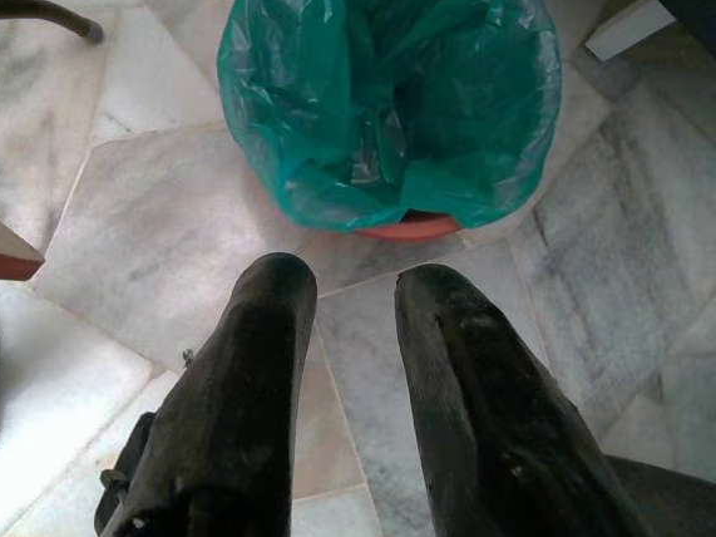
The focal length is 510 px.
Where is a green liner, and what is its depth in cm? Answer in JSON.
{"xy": [396, 83], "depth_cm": 58.5}
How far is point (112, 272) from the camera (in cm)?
63.3
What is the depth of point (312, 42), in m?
0.387
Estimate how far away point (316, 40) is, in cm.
38.9
